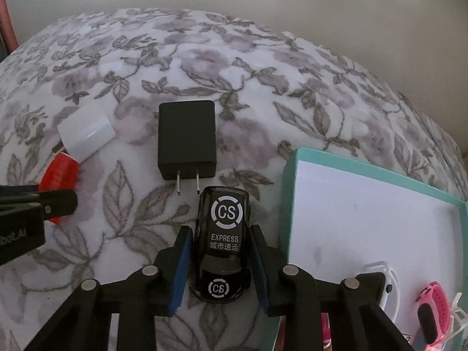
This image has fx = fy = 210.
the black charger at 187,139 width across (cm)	3.7
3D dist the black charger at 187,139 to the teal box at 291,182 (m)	0.070
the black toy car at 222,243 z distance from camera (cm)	10.1
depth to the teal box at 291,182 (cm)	11.8
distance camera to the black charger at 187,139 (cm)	13.0
